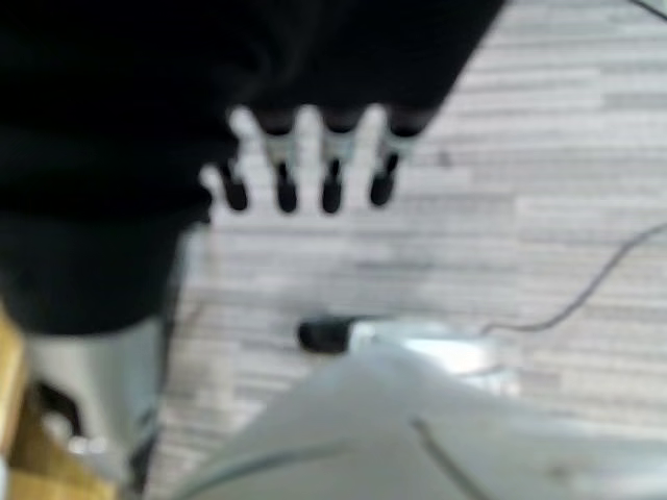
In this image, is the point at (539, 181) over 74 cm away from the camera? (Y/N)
N
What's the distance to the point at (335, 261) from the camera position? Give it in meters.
approximately 0.623 m
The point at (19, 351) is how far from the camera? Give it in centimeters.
approximately 33.2 cm
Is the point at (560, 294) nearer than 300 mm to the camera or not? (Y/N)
N
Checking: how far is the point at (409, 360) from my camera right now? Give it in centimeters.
approximately 20.0 cm
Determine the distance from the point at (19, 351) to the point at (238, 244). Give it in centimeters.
approximately 39.3 cm
